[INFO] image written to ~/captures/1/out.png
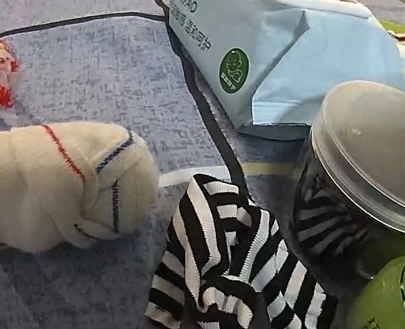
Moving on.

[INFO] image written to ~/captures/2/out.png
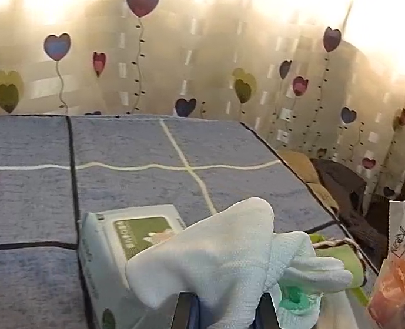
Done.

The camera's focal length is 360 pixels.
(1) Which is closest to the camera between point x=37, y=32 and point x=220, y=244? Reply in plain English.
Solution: Point x=220, y=244 is the nearer one.
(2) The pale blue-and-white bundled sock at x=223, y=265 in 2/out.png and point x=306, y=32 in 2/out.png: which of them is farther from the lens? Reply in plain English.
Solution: It would be point x=306, y=32 in 2/out.png.
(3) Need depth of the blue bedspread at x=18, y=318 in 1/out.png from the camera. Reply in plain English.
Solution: Estimated at 11 centimeters.
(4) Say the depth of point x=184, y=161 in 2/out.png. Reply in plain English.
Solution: Looks like 55 centimeters.
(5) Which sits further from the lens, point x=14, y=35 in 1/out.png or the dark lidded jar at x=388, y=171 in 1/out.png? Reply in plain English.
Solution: Point x=14, y=35 in 1/out.png is the more distant one.
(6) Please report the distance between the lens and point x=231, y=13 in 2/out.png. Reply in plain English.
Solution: 67 centimeters or so.
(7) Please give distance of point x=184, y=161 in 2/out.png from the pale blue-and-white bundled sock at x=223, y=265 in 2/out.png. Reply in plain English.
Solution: approx 44 centimeters
